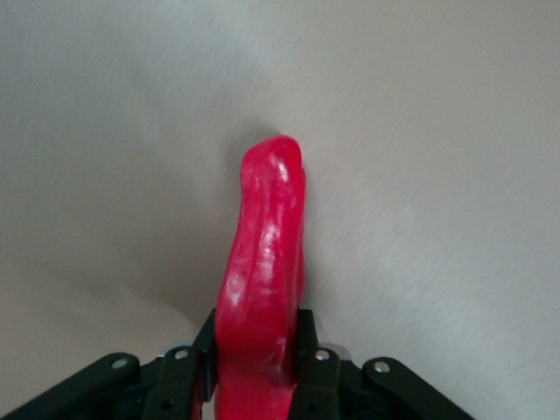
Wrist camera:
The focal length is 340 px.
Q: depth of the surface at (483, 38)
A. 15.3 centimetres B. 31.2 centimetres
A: A
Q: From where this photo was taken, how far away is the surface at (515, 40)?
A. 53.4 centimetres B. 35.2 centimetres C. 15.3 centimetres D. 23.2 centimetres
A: C
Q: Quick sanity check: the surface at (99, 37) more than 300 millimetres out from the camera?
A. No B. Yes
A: A
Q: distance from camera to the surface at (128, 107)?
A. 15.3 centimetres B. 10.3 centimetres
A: A
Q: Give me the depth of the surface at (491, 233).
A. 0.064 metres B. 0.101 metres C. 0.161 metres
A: C
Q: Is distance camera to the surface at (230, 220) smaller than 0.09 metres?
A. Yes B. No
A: B
